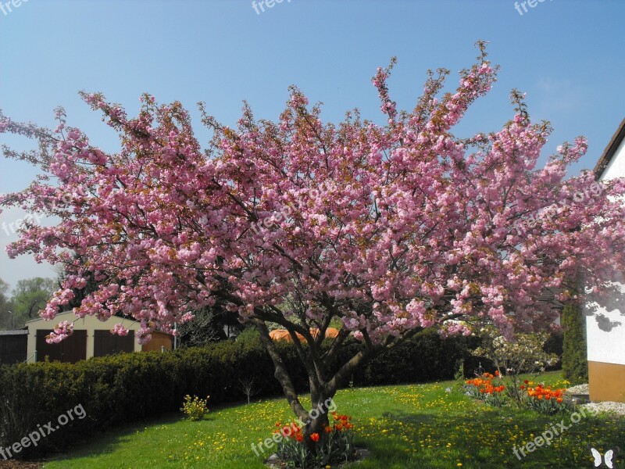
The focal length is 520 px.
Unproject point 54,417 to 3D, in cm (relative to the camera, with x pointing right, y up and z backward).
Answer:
(-417, -295, -838)

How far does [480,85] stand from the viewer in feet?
19.0

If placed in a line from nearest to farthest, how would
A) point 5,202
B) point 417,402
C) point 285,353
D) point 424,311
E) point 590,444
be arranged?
point 424,311, point 5,202, point 590,444, point 417,402, point 285,353

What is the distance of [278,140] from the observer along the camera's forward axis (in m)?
7.02

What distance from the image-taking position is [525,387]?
10.2 meters

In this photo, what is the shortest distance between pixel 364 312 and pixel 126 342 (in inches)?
758

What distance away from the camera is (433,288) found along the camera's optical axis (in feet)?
15.3

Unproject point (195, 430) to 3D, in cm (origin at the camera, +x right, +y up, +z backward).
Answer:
(-218, -366, -970)

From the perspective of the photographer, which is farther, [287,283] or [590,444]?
[590,444]

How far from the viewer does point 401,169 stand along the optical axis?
549 centimetres

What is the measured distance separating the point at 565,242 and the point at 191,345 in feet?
61.4

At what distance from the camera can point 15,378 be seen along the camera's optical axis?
798 cm

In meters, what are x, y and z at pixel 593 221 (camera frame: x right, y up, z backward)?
(2.90, 0.13, -5.36)

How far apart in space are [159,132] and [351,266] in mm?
2520

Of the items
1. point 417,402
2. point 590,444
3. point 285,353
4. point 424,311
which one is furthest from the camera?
point 285,353

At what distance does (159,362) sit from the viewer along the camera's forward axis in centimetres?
1167

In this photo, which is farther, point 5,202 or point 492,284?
point 5,202

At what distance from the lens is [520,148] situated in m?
4.89

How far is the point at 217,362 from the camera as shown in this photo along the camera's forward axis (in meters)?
13.1

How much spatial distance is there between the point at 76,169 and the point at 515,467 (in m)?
5.93

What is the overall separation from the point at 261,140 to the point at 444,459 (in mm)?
4628

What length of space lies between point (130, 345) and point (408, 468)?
61.9ft

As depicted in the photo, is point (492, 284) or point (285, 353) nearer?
point (492, 284)
